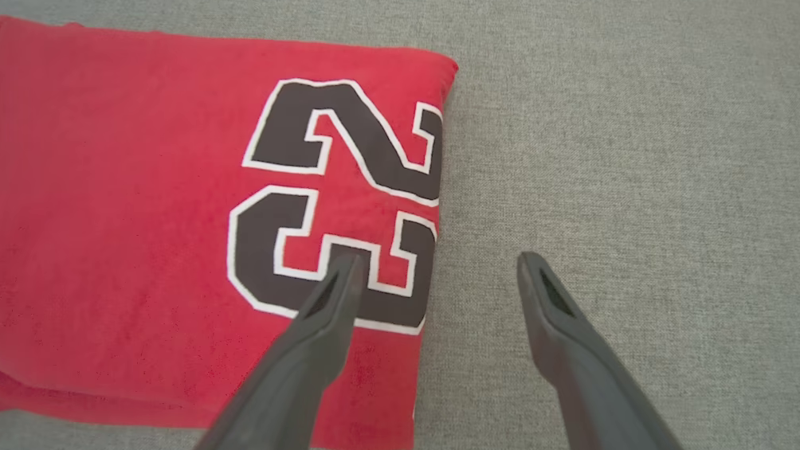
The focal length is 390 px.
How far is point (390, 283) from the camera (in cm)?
13.6
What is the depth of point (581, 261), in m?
0.163
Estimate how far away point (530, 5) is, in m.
0.207
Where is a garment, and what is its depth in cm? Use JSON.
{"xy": [100, 217], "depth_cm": 13.7}
